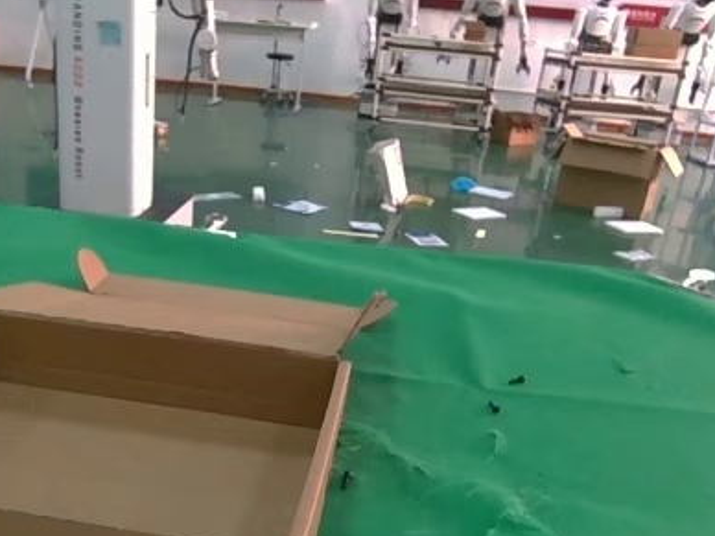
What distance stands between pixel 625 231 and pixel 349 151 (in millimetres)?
2083

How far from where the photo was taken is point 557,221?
4.145 metres

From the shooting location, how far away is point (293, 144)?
537.2 centimetres

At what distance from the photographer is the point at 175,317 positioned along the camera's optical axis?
56.6 centimetres

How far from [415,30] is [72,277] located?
6.106 meters

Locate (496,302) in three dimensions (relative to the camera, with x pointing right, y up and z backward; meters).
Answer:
(0.129, -0.034, -0.698)

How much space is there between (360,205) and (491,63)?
267.6cm

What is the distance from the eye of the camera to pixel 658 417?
0.526 metres

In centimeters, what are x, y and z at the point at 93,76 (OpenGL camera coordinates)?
(-86.5, 62.8, -233.4)

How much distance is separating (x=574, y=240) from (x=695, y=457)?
346.4cm

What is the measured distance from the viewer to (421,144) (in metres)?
5.649

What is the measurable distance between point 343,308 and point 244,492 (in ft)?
0.926

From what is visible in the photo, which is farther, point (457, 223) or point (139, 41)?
point (457, 223)

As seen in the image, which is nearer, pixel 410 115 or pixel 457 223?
pixel 457 223

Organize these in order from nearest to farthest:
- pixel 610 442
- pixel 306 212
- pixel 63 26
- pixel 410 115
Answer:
pixel 610 442, pixel 63 26, pixel 306 212, pixel 410 115

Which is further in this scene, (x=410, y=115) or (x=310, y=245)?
(x=410, y=115)

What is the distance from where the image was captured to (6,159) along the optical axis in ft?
13.954

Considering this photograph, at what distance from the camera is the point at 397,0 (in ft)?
20.574

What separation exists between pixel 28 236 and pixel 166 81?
18.400 ft

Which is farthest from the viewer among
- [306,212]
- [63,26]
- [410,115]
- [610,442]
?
[410,115]

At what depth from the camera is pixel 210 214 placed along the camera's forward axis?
3599mm

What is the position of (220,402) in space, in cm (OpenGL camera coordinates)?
(-8.7, -8.6, -44.9)

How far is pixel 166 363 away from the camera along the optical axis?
0.444 m
